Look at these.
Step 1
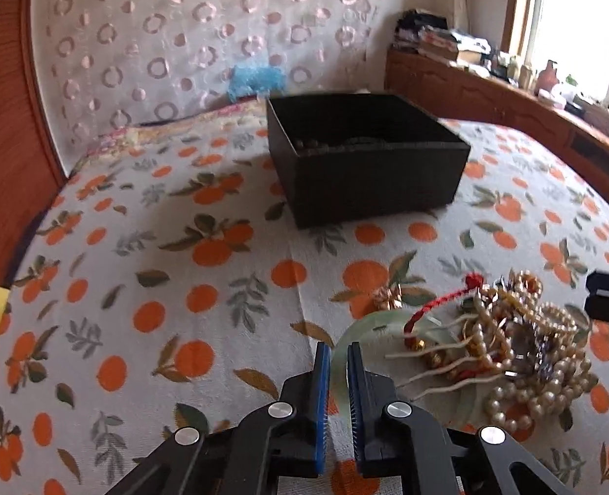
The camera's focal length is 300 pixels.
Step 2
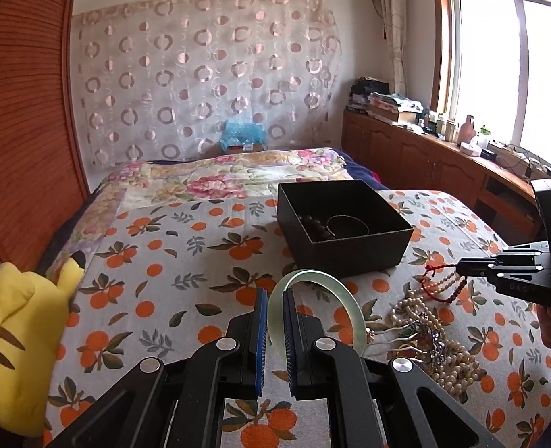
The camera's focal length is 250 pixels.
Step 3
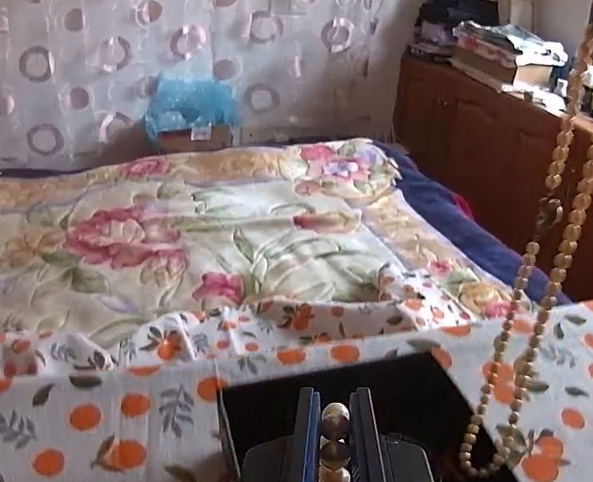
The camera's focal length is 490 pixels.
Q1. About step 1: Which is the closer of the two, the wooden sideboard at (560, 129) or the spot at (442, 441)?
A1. the spot at (442, 441)

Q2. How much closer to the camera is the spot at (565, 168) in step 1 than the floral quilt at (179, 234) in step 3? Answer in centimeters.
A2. 73.1 centimetres

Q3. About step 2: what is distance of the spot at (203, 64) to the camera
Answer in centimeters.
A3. 163.2 centimetres

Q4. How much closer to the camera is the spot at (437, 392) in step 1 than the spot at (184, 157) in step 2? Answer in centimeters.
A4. 187.0 centimetres

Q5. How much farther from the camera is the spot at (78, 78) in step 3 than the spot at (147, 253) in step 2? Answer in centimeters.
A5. 146.2 centimetres

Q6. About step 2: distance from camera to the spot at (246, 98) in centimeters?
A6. 191.7 centimetres

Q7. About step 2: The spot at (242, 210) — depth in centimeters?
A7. 37.1 centimetres

